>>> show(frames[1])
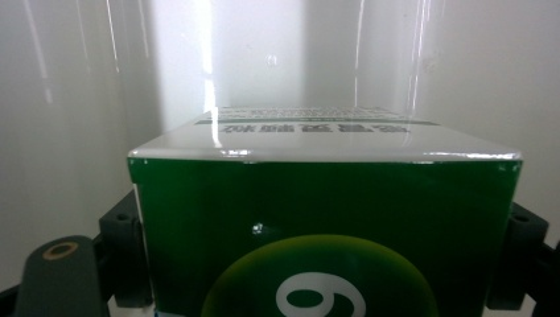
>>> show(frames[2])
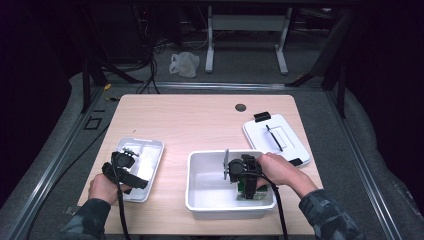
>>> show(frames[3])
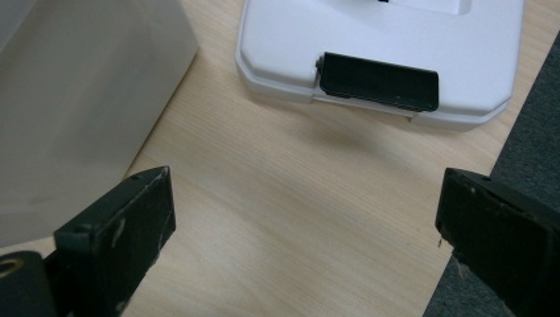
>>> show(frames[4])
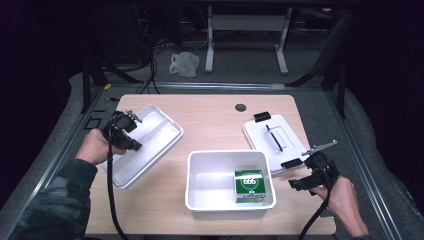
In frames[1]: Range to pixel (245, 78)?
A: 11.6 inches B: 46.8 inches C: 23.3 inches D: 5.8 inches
D: 5.8 inches
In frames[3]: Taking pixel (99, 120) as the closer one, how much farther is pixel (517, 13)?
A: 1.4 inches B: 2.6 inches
A: 1.4 inches
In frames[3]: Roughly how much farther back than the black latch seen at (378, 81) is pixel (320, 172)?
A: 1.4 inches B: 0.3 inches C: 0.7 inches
A: 1.4 inches
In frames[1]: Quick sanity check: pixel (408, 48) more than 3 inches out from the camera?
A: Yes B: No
A: Yes
